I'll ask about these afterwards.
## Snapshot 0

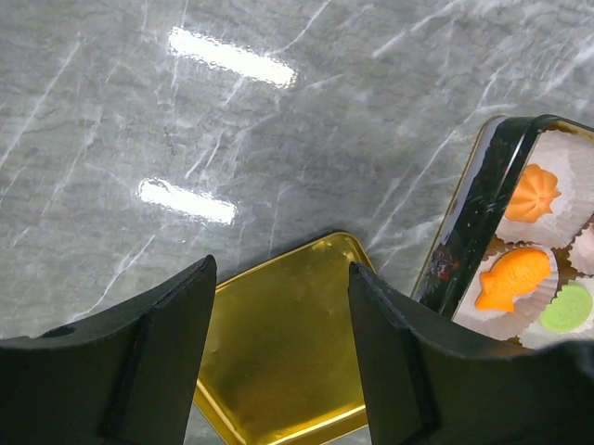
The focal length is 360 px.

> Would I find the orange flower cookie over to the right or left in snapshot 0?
Right
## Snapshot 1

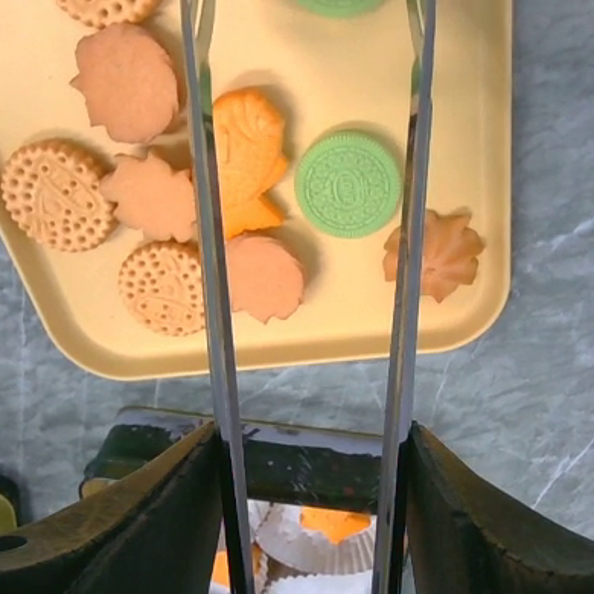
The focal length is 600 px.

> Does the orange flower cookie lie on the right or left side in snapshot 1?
Left
